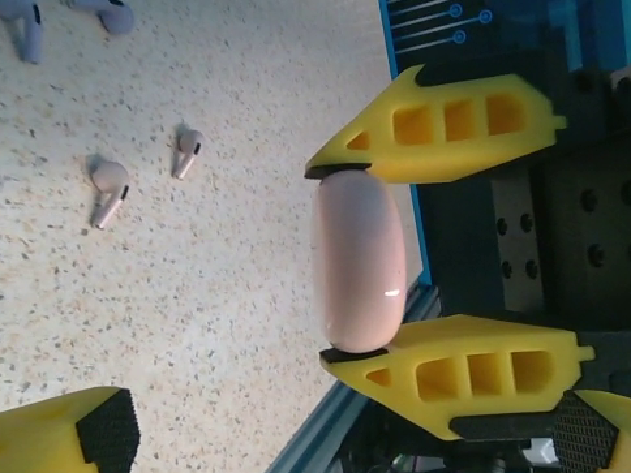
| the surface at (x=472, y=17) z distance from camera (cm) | 69.6 |
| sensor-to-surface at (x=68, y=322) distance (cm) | 22.8 |
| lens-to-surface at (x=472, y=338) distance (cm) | 12.8 |
